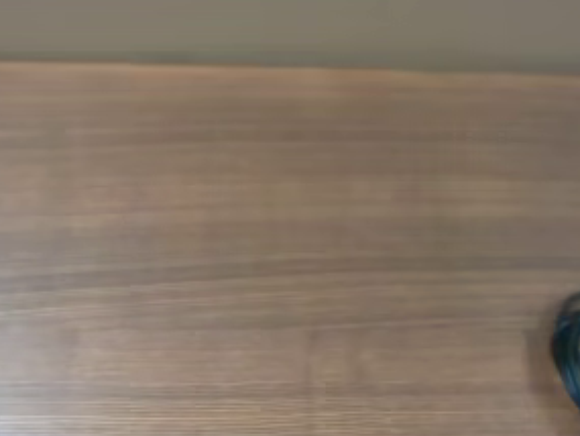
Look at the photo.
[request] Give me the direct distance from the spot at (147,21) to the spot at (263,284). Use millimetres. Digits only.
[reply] 281
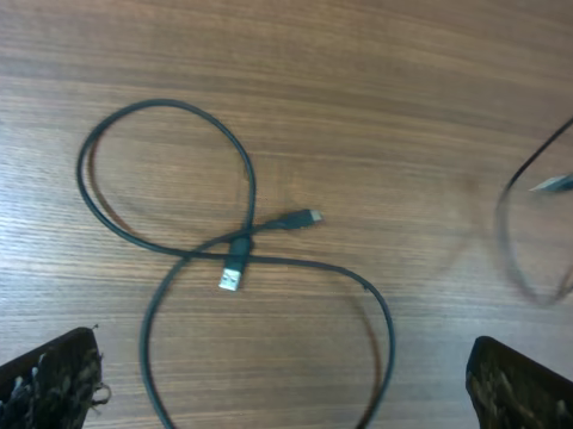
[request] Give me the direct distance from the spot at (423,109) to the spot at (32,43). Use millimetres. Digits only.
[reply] 308
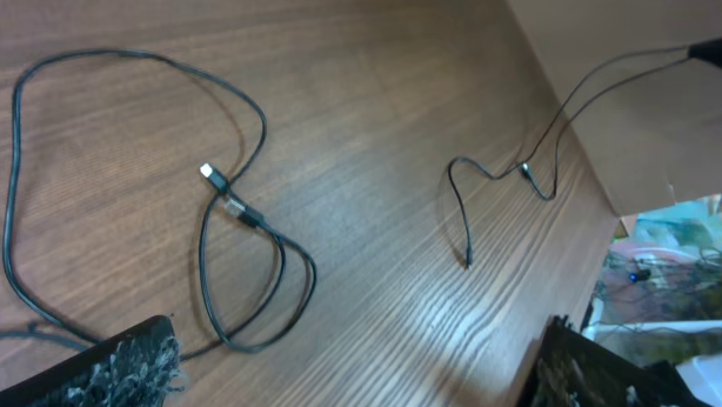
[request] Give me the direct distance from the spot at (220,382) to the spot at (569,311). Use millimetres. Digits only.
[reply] 524
